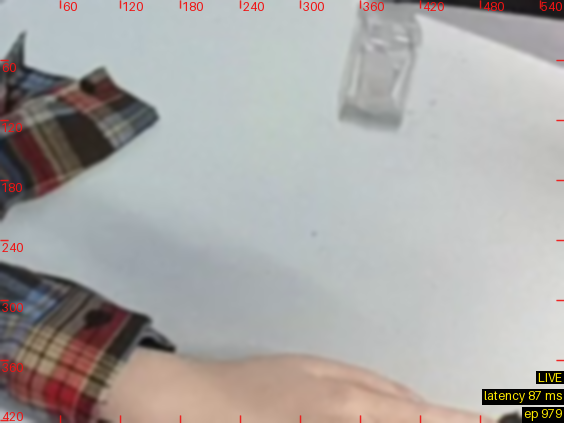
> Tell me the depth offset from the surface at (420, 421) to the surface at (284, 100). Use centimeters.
~21.7 centimeters
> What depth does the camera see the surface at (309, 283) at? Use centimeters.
~46.0 centimeters
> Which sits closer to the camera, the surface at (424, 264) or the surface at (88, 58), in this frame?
The surface at (424, 264)
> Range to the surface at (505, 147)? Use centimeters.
~56.6 centimeters
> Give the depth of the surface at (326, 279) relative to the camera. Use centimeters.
~46.3 centimeters
